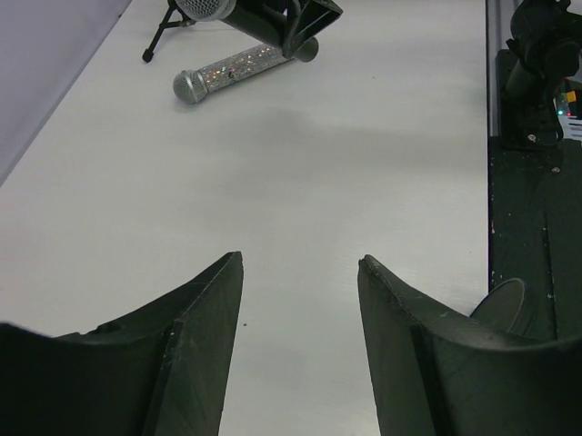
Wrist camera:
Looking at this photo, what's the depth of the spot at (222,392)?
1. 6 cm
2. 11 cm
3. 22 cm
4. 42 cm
2.
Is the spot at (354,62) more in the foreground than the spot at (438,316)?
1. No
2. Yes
1.
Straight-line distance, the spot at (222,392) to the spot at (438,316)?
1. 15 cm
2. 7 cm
2.
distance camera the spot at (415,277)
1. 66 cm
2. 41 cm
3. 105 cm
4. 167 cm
2.
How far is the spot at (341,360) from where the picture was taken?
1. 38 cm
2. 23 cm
1.
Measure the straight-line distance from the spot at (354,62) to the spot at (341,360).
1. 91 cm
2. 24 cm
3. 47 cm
3.
